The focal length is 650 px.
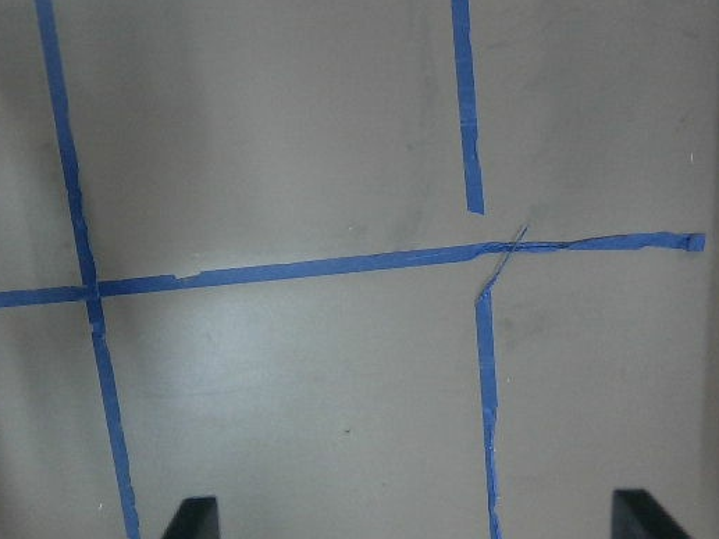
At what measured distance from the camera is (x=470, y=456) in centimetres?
41.6

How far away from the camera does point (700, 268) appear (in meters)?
0.391

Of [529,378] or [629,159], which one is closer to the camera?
[629,159]

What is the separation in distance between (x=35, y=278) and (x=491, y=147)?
29.3cm

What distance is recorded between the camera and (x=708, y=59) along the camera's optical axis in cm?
37.0

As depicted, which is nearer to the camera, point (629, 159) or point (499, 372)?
point (629, 159)

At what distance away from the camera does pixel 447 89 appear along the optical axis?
378 millimetres

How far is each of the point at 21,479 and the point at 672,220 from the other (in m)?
0.450

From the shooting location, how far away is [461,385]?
40.8 cm

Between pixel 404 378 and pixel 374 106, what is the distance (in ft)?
0.554

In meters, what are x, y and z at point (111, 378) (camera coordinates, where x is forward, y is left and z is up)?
(0.416, 0.159, -0.070)

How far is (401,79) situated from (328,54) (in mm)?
45

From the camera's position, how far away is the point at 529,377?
0.406m

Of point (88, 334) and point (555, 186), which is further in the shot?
point (88, 334)

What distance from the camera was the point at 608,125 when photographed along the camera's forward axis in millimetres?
379

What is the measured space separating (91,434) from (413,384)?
21.4 cm

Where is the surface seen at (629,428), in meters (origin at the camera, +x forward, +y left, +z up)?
(0.409, -0.172, -0.101)

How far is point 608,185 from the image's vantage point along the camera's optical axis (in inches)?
15.13

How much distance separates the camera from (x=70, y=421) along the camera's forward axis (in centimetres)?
42.2

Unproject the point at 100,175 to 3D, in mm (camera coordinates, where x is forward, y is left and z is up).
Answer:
(394, 157, 57)

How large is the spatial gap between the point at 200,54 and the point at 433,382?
24.4 centimetres
